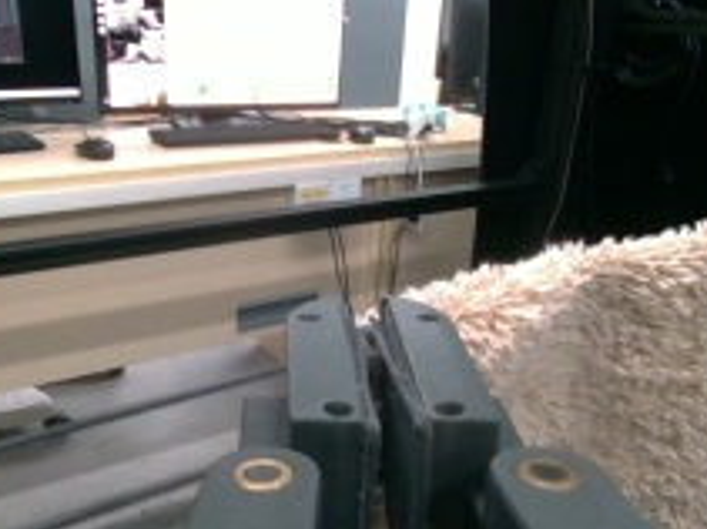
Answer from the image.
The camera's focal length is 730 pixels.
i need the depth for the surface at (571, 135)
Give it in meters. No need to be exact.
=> roughly 1.48 meters
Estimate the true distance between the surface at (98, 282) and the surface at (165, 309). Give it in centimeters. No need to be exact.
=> roughly 16 centimeters
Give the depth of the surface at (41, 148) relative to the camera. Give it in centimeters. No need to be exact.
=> roughly 144 centimeters
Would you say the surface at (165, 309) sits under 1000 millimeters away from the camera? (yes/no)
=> no
